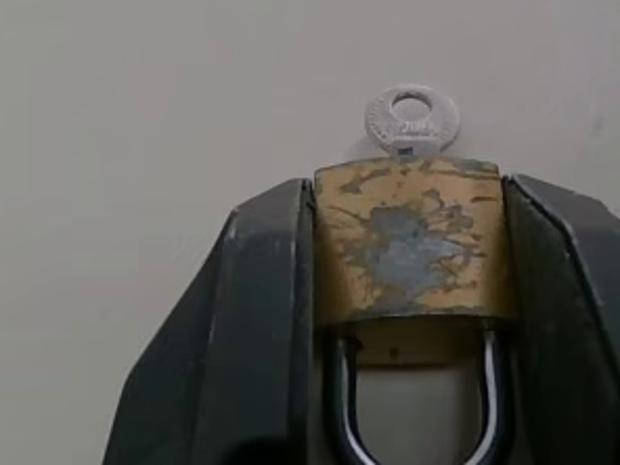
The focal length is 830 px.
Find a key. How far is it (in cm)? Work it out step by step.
Pixel: (411, 122)
Endpoints: (365, 121), (459, 121)
Span in the image = 459 - 365 = 94 px
Actual span ≈ 1.3 cm
Depth = focal length * actual span / span in the image = 830 * 1.3 / 94 = 11.5 cm
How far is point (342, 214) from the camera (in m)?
0.094
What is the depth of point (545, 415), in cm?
7.7
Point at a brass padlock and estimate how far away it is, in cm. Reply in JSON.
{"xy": [411, 244], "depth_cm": 9.0}
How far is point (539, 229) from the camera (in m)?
0.082
